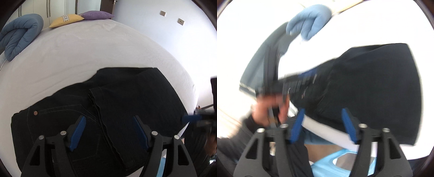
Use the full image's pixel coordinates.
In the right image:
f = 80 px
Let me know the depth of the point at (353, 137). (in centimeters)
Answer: Approximately 7.2 centimeters.
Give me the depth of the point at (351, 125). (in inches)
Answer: That's 3.4 inches.
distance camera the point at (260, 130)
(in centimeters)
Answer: Somewhere near 6.4 centimeters.
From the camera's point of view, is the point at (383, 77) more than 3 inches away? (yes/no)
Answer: Yes
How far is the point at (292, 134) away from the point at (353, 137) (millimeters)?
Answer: Around 63 millimeters.
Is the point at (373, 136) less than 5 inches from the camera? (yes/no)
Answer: Yes
